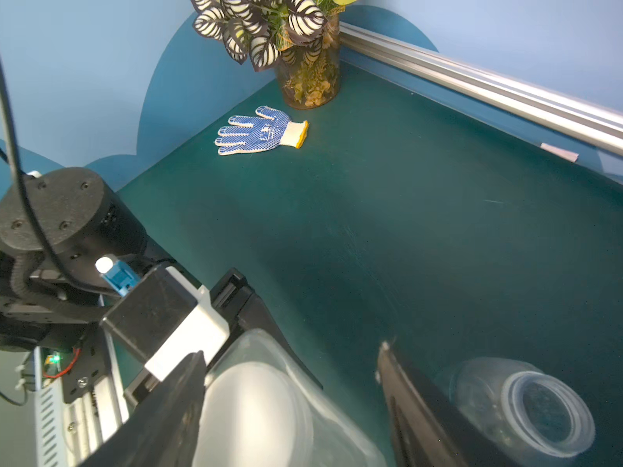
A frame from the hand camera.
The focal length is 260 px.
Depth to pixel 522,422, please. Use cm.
Somewhere near 18.2 centimeters.

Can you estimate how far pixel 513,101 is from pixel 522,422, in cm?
Around 42.1 centimeters, point to point.

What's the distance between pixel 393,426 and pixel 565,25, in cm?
I'd say 51.8 centimeters.

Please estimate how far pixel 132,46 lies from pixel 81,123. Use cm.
It's about 18.7 centimeters.

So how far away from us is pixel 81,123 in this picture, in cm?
Close to 50.2 centimeters.

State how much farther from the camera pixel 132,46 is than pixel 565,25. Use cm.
That's about 12.1 centimeters.

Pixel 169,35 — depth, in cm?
51.3 centimeters.

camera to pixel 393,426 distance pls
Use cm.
The camera is 9.2 centimeters from pixel 393,426.

